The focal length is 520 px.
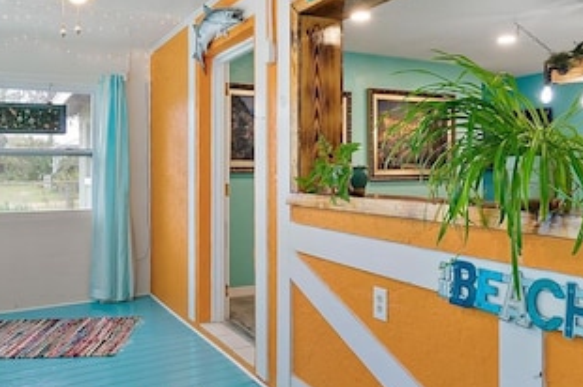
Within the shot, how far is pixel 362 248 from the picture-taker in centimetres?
217

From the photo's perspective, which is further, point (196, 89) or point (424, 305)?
point (196, 89)

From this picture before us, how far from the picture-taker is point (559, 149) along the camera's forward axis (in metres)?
1.37

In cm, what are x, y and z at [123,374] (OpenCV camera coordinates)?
(-101, 108, 310)

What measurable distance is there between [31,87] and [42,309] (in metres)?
2.00

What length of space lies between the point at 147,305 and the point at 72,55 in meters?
2.40

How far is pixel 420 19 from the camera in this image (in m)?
3.89

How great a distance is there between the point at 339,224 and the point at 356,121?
277cm

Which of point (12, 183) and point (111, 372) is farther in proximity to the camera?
point (12, 183)

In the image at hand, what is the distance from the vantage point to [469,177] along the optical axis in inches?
54.8

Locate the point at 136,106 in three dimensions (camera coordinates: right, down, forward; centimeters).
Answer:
(-152, -85, 500)

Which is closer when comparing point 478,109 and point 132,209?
point 478,109

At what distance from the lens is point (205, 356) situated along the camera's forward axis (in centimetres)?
342

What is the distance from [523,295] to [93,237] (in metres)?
4.15

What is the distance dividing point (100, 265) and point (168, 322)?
1.04 m

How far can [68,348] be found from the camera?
3.54m

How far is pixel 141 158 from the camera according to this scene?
16.6 ft

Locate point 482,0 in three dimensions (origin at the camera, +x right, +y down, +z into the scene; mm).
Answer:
(1271, -1290, 3473)

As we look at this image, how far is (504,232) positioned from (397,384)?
78 centimetres

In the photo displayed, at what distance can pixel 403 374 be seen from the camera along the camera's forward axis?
77.8 inches

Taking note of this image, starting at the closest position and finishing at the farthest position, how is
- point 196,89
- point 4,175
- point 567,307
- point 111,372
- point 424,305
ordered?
point 567,307, point 424,305, point 111,372, point 196,89, point 4,175

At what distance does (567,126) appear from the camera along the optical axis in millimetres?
1413

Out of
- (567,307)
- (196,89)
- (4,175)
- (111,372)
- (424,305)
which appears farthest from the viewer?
(4,175)
